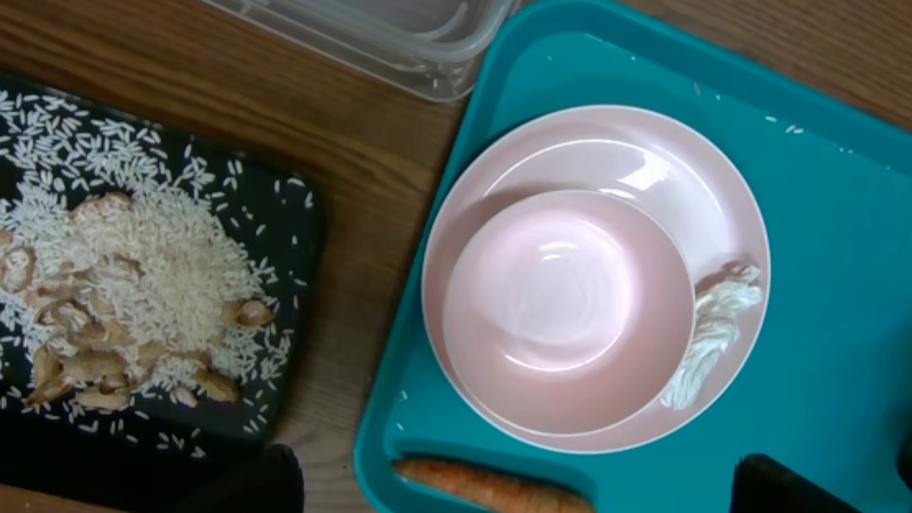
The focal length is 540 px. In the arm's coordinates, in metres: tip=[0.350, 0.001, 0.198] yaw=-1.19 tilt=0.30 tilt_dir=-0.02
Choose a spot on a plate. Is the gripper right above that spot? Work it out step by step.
Plate: at (621, 152)
Going straight down, the gripper lands at: (474, 284)
Error right in the picture ≈ 0.075 m
Error up in the picture ≈ 0.069 m
Picture right, in the arm's axes = (cos(yaw), sin(yaw)) = (cos(-1.19), sin(-1.19)) = (0.372, -0.928)
Picture up, in the arm's axes = (-sin(yaw), cos(yaw)) = (0.928, 0.372)
Move = error right × picture right + error up × picture up = 0.075 × (0.372, -0.928) + 0.069 × (0.928, 0.372) = (0.092, -0.044) m
New position = tip + move = (0.350, 0.001) + (0.092, -0.044) = (0.442, -0.043) m
Distance to move = √(0.092² + (-0.044)²) = 0.102 m
Lined up (within 0.02 m)? 0.102 ≥ 0.02, so no
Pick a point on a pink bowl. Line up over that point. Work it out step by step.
Pink bowl: at (571, 286)
Going straight down, the gripper lands at: (474, 284)
Error right in the picture ≈ 0.052 m
Error up in the picture ≈ -0.002 m
Picture right, in the arm's axes = (cos(yaw), sin(yaw)) = (cos(-1.19), sin(-1.19)) = (0.372, -0.928)
Picture up, in the arm's axes = (-sin(yaw), cos(yaw)) = (0.928, 0.372)
Move = error right × picture right + error up × picture up = 0.052 × (0.372, -0.928) + (-0.002) × (0.928, 0.372) = (0.017, -0.049) m
New position = tip + move = (0.350, 0.001) + (0.017, -0.049) = (0.367, -0.048) m
Distance to move = √(0.017² + (-0.049)²) = 0.052 m
Already lined up (within 0.02 m)? 0.052 ≥ 0.02, so no
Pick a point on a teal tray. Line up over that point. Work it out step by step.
Teal tray: at (896, 217)
Going straight down, the gripper lands at: (474, 284)
Error right in the picture ≈ 0.248 m
Error up in the picture ≈ 0.036 m
Picture right, in the arm's axes = (cos(yaw), sin(yaw)) = (cos(-1.19), sin(-1.19)) = (0.372, -0.928)
Picture up, in the arm's axes = (-sin(yaw), cos(yaw)) = (0.928, 0.372)
Move = error right × picture right + error up × picture up = 0.248 × (0.372, -0.928) + 0.036 × (0.928, 0.372) = (0.126, -0.217) m
New position = tip + move = (0.350, 0.001) + (0.126, -0.217) = (0.476, -0.216) m
Distance to move = √(0.126² + (-0.217)²) = 0.251 m
Already lined up (within 0.02 m)? 0.251 ≥ 0.02, so no
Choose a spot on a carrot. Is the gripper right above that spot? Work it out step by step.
Carrot: at (538, 505)
Going straight down, the gripper lands at: (474, 284)
Error right in the picture ≈ 0.035 m
Error up in the picture ≈ -0.126 m
Picture right, in the arm's axes = (cos(yaw), sin(yaw)) = (cos(-1.19), sin(-1.19)) = (0.372, -0.928)
Picture up, in the arm's axes = (-sin(yaw), cos(yaw)) = (0.928, 0.372)
Move = error right × picture right + error up × picture up = 0.035 × (0.372, -0.928) + (-0.126) × (0.928, 0.372) = (-0.104, -0.079) m
New position = tip + move = (0.350, 0.001) + (-0.104, -0.079) = (0.246, -0.078) m
Distance to move = √((-0.104)² + (-0.079)²) = 0.131 m
Lined up (within 0.02 m)? 0.131 ≥ 0.02, so no
